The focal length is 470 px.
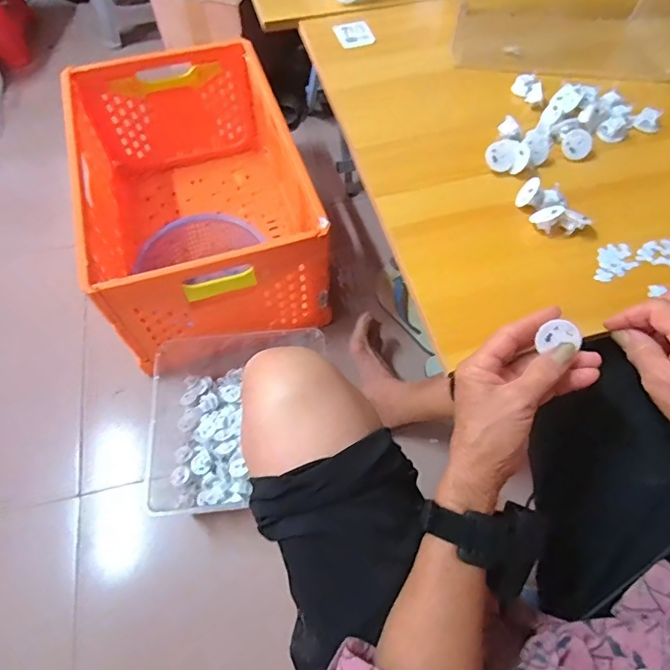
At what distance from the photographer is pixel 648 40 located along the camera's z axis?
2.152 ft

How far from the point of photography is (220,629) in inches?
41.77

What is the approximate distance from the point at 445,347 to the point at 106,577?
3.052 ft

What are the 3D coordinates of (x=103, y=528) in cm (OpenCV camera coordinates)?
(-49.7, 41.4, 100.1)

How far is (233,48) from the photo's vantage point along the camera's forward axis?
105.0 centimetres

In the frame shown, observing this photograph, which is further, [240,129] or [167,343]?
[240,129]

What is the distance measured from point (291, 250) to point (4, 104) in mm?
1263

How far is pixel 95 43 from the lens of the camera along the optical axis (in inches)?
61.00

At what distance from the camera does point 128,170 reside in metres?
1.183

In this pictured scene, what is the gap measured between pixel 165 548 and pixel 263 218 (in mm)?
817

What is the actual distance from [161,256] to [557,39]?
82.4 cm

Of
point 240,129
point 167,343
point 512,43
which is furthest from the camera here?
point 240,129

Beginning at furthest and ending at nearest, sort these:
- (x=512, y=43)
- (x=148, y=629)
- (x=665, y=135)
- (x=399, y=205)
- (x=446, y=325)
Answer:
1. (x=148, y=629)
2. (x=512, y=43)
3. (x=665, y=135)
4. (x=399, y=205)
5. (x=446, y=325)

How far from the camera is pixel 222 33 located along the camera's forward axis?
1.138 meters

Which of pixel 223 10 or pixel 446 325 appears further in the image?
pixel 223 10

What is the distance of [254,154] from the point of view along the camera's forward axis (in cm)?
125.6

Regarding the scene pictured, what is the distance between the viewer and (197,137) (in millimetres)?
1206

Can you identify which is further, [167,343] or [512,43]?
[167,343]

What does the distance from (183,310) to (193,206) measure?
460 millimetres

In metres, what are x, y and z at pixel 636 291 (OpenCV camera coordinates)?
(0.299, -0.043, 0.462)

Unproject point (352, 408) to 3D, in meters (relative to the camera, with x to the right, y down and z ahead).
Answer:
(0.015, 0.064, 0.406)

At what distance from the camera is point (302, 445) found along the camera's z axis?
375mm

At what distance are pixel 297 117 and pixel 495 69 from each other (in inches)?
31.76
